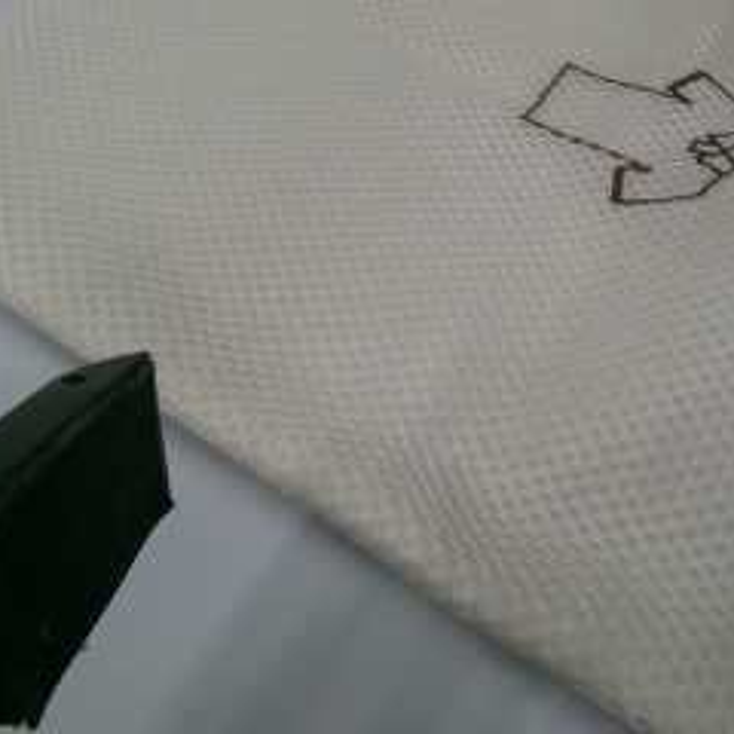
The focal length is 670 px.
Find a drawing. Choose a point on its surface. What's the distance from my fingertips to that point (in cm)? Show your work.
Where the fingertips would meet: pixel (475, 378), depth ≈ 11.2 cm
Drawing: pixel (649, 139), depth ≈ 19.8 cm
Forward = object depth - fingertip depth = 19.8 - 11.2 = 8.6 cm
Right of the fingertips ≈ 6.0 cm
Down from the fingertips ≈ -7.0 cm
Distance = √(forward² + right² + down²) = √(8.6² + 6.0² + (-7.0)²) = 12.6 cm
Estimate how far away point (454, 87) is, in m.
0.203
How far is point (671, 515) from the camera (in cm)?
14.8
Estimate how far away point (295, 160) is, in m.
0.186
